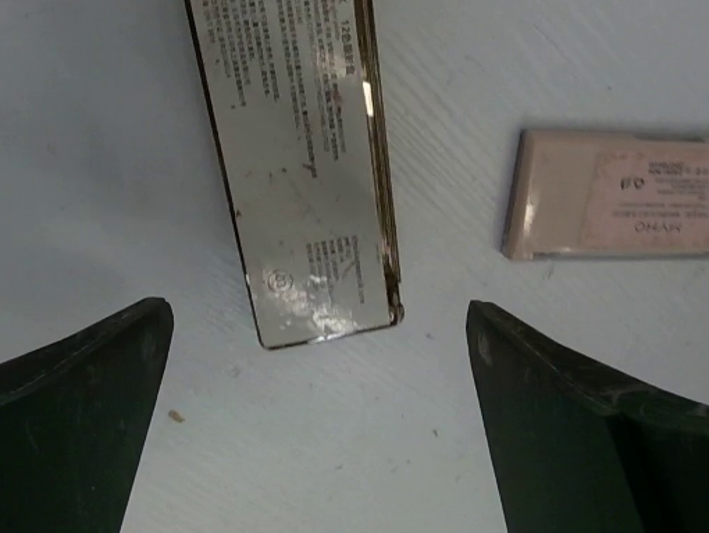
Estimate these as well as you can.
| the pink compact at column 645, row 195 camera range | 19.5 centimetres |
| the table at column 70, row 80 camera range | 15.6 centimetres |
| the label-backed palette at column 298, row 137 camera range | 16.3 centimetres |
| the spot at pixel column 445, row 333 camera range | 21.4 centimetres |
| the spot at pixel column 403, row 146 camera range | 18.2 centimetres |
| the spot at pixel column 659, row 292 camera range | 22.5 centimetres |
